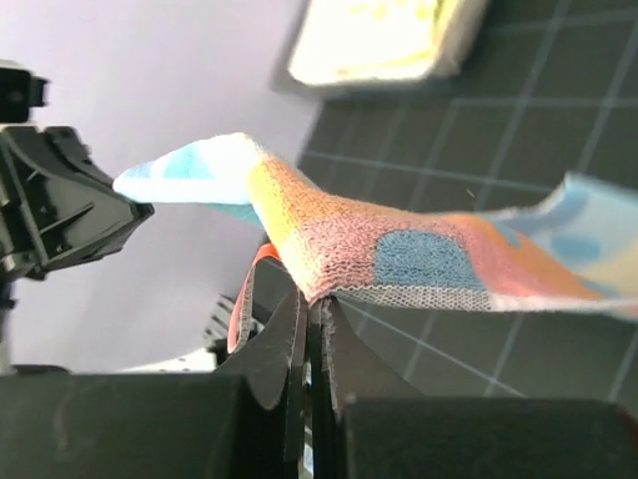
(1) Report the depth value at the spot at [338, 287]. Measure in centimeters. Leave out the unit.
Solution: 14
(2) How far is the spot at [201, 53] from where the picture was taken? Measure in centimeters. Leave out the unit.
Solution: 85
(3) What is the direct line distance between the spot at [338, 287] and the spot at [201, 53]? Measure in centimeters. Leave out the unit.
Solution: 82
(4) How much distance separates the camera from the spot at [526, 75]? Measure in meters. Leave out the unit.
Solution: 0.61
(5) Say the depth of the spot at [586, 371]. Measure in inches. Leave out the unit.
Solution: 18
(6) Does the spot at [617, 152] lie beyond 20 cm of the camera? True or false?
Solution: True.
